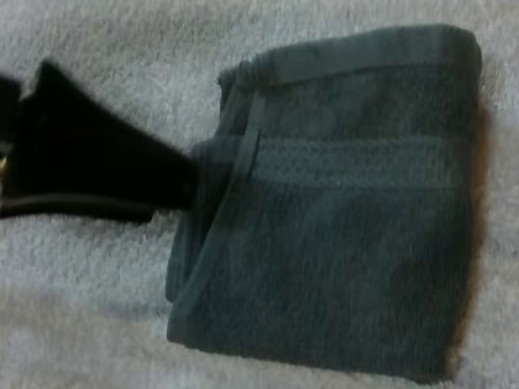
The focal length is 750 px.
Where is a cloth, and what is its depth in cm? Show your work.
Pixel: (320, 253)
Endpoints: (305, 365), (351, 37)
Size in the image = sqrt((351 - 305)**2 + (365 - 37)**2) = 331 px
Physical size ~ 16.7 cm
Depth = focal length * physical size / size in the image = 750 * 16.7 / 331 = 37.8 cm
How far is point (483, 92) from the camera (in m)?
0.39
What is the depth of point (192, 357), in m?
0.39
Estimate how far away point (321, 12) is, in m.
0.43
